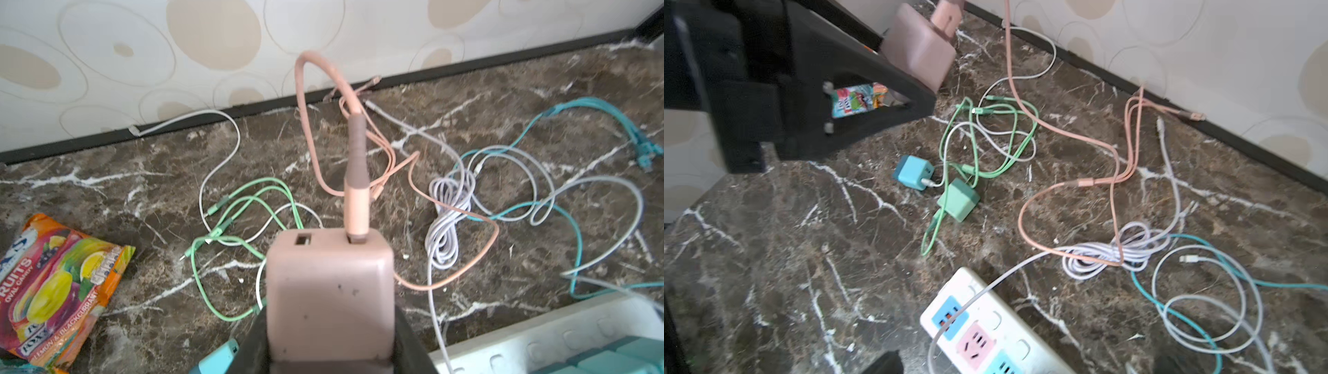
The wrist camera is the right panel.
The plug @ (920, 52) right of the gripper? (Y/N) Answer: N
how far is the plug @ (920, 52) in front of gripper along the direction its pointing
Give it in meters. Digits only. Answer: 0.118
